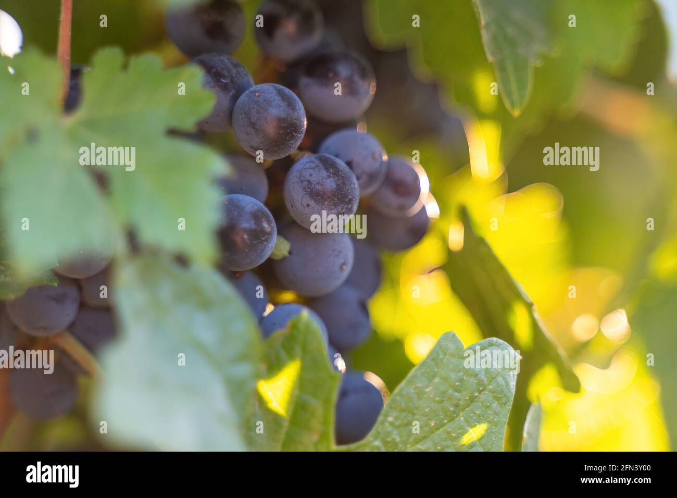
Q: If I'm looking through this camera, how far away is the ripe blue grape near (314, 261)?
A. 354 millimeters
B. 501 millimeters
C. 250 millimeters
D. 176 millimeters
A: D. 176 millimeters
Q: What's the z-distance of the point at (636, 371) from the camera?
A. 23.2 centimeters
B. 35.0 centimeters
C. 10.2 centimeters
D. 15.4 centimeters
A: A. 23.2 centimeters
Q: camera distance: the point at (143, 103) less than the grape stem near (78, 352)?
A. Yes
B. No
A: A. Yes
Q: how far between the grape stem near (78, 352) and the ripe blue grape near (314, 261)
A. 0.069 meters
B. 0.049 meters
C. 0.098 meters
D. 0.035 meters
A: B. 0.049 meters
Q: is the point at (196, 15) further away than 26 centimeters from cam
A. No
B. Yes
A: A. No
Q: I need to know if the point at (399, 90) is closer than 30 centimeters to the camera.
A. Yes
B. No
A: A. Yes
